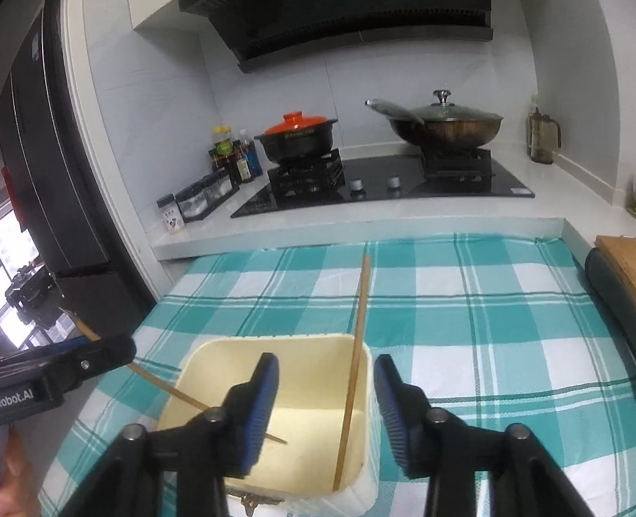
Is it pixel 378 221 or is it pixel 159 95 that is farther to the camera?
pixel 159 95

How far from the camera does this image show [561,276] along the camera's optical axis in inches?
13.84

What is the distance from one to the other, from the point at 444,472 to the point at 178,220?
834mm

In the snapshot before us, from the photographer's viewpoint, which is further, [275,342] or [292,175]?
[292,175]

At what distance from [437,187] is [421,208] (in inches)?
4.72

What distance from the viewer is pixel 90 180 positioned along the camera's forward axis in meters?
0.561

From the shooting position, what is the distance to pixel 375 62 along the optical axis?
2.661 ft

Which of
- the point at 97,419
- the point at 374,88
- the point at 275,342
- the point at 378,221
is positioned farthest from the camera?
the point at 374,88

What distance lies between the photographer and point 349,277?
0.480m

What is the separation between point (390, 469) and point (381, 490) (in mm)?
23

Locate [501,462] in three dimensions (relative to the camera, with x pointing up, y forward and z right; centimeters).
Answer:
(-5.4, 5.0, 5.0)

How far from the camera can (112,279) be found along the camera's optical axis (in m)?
0.787

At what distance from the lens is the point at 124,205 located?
2.072 ft

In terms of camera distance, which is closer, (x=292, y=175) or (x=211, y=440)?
(x=211, y=440)

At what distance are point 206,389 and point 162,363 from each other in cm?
23.8

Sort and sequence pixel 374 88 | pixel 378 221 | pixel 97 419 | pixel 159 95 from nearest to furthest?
pixel 97 419, pixel 378 221, pixel 159 95, pixel 374 88

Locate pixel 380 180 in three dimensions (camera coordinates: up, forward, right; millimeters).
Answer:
(201, 701, 159)

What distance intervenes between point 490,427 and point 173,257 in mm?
792

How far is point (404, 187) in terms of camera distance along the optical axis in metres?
0.631

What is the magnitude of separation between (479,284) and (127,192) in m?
0.843

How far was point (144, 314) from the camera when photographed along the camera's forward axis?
0.835 metres

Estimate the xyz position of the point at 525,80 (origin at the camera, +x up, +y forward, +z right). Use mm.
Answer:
(663, 660, 723)

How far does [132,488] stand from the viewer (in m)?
0.039
